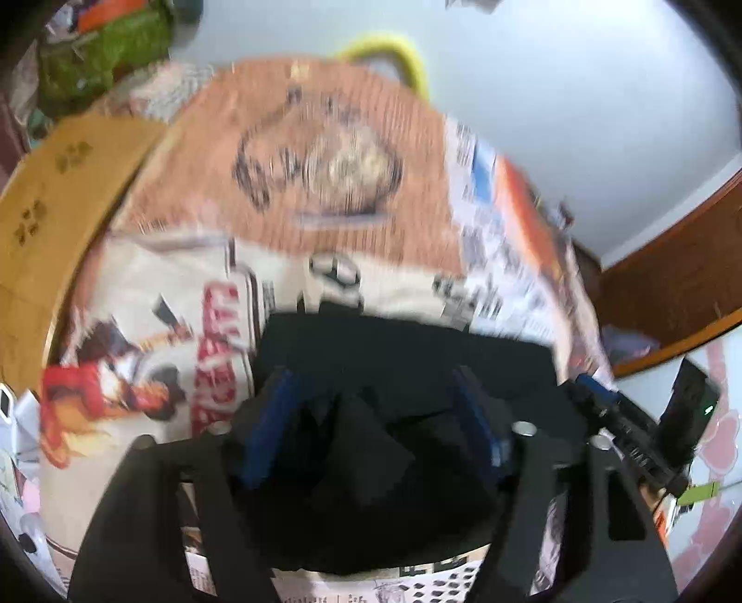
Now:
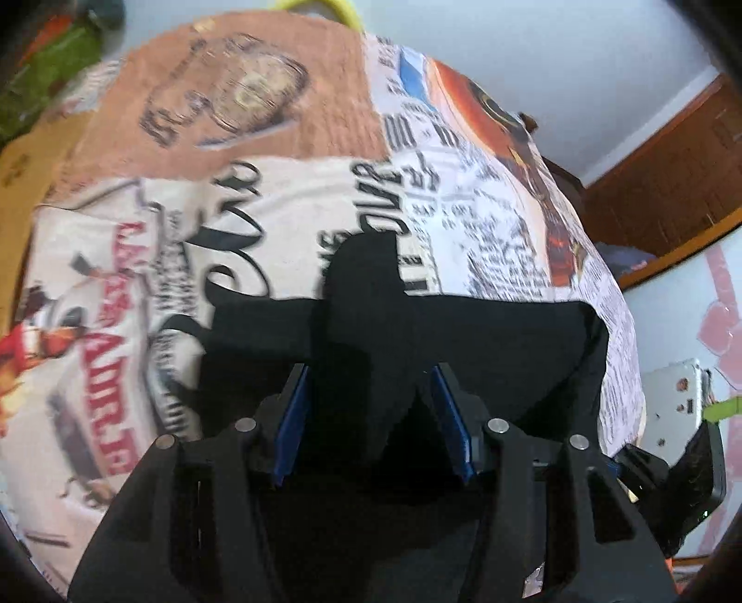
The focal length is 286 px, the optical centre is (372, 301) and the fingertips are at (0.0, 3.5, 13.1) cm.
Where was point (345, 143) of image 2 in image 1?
[429, 253]
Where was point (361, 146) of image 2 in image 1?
[442, 259]
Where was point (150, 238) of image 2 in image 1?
[244, 310]
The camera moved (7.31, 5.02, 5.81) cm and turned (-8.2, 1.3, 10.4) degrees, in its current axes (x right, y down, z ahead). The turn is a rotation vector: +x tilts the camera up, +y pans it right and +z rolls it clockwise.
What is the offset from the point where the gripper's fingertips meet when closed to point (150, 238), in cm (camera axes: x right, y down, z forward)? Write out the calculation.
Same point in image 1: (244, 310)
Lens distortion: too large to triangulate
Depth ≈ 20.9 cm
Right of the camera ≈ -21.4 cm
Down from the camera ≈ -6.0 cm
From the fingertips = (right, down, depth) - fingertips = (-21.4, -6.0, 20.9) - (0.0, 3.5, 13.1) = (-21.4, -9.5, 7.8) cm
Between the fingers? no
